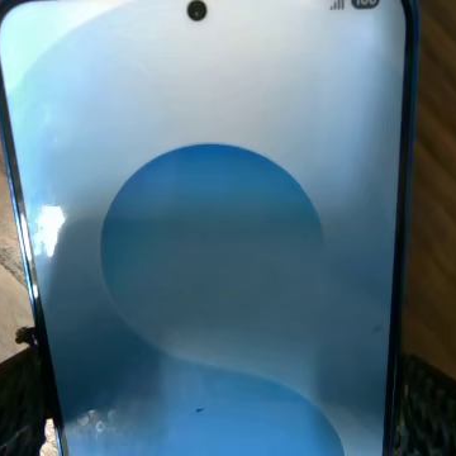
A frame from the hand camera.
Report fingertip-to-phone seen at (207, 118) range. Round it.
6 cm away.
